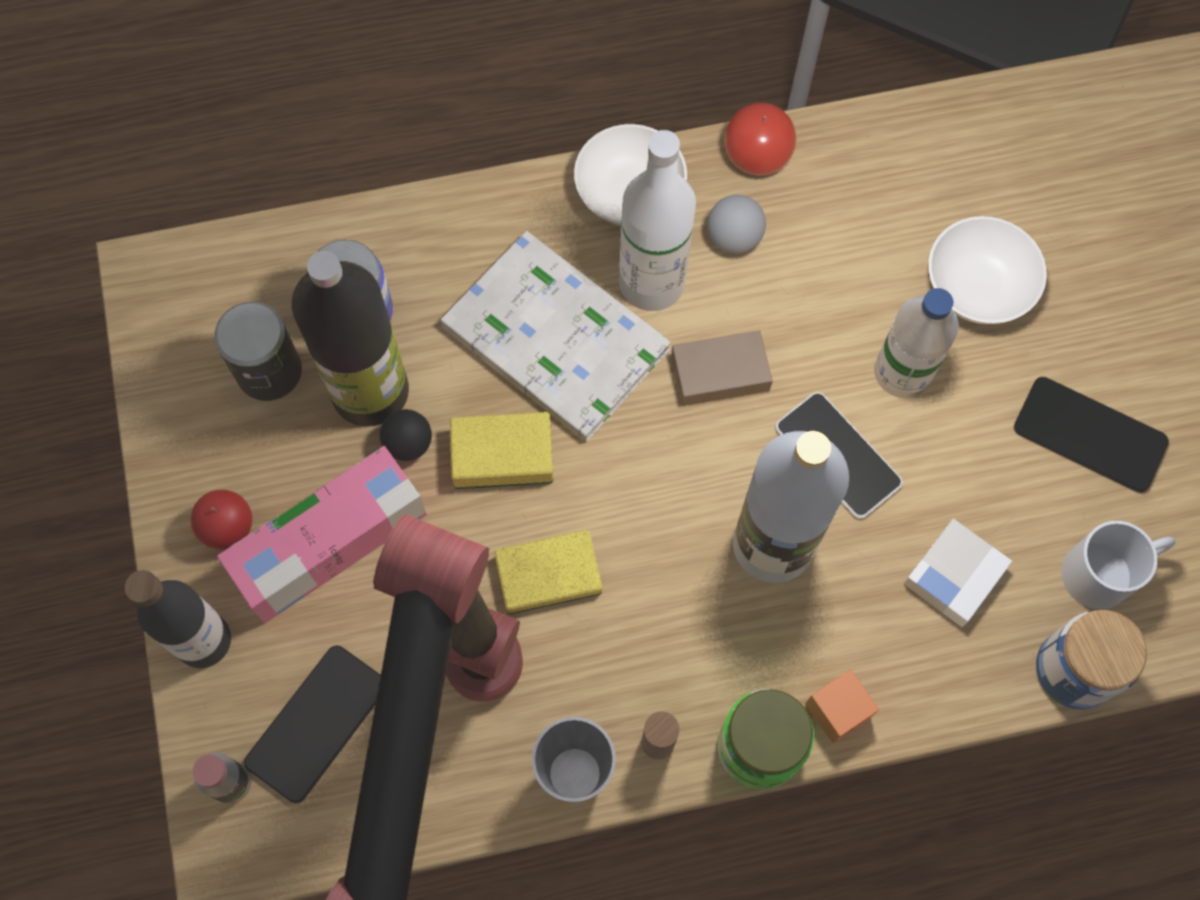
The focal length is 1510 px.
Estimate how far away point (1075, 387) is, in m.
1.70
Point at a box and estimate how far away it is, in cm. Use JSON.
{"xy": [958, 572], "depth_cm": 159.4}
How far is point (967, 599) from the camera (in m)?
1.58
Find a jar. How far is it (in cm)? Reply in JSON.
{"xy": [765, 739], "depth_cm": 146.0}
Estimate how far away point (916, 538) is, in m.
1.64
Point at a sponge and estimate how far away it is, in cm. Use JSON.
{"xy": [501, 450], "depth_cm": 162.5}
